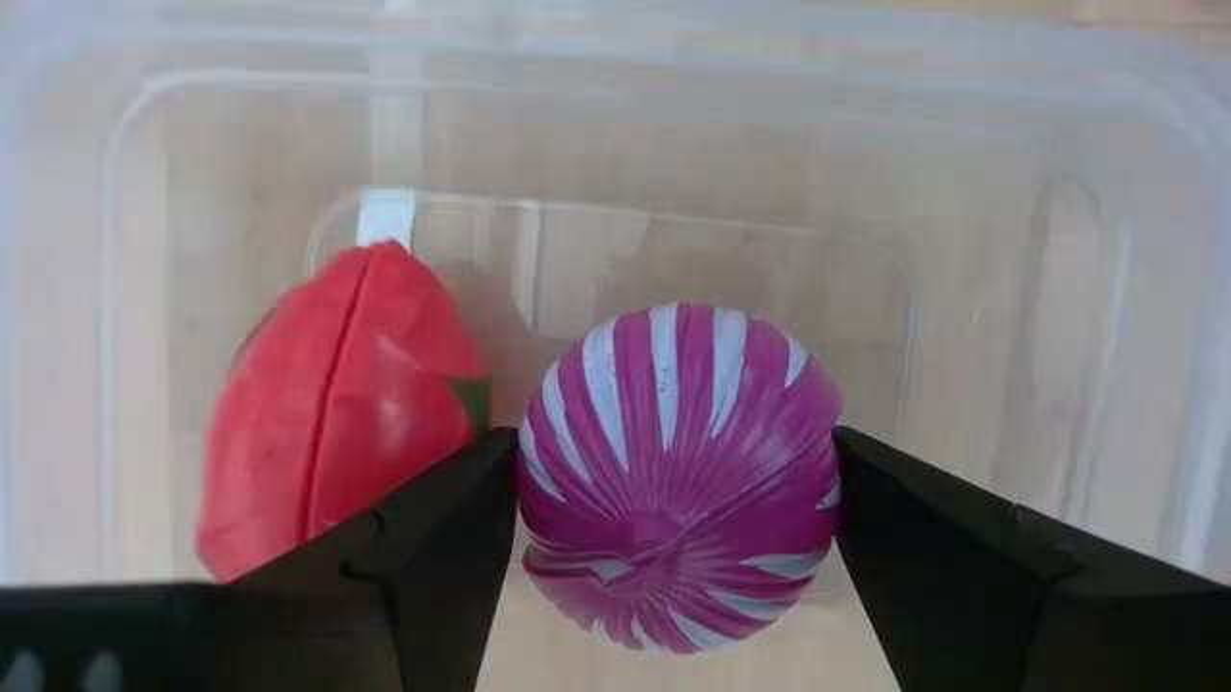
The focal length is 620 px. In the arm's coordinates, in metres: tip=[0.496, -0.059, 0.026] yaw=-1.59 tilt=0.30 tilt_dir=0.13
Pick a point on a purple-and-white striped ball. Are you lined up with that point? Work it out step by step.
Purple-and-white striped ball: at (678, 462)
Going straight down, the gripper lands at: (678, 460)
Error right in the image ≈ 0.000 m
Error up in the image ≈ 0.004 m
Image right, in the arm's axes = (cos(yaw), sin(yaw)) = (cos(-1.59), sin(-1.59)) = (-0.019, -1.000)
Image up, in the arm's axes = (-sin(yaw), cos(yaw)) = (1.000, -0.019)
Move = error right × image right + error up × image up = 0.000 × (-0.019, -1.000) + 0.004 × (1.000, -0.019) = (0.004, 0.000) m
New position = tip + move = (0.496, -0.059) + (0.004, 0.000) = (0.500, -0.059) m
Length of the move = √(0.004² + 0.000²) = 0.004 m
Lined up (within 0.02 m)? 0.004 < 0.02, so yes
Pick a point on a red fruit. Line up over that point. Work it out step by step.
Red fruit: at (356, 393)
Going straight down, the gripper lands at: (678, 460)
Error right in the image ≈ -0.050 m
Error up in the image ≈ 0.013 m
Image right, in the arm's axes = (cos(yaw), sin(yaw)) = (cos(-1.59), sin(-1.59)) = (-0.019, -1.000)
Image up, in the arm's axes = (-sin(yaw), cos(yaw)) = (1.000, -0.019)
Move = error right × image right + error up × image up = -0.050 × (-0.019, -1.000) + 0.013 × (1.000, -0.019) = (0.014, 0.050) m
New position = tip + move = (0.496, -0.059) + (0.014, 0.050) = (0.510, -0.009) m
Length of the move = √(0.014² + 0.050²) = 0.052 m
Lined up before the move (within 0.02 m)? 0.052 ≥ 0.02, so no
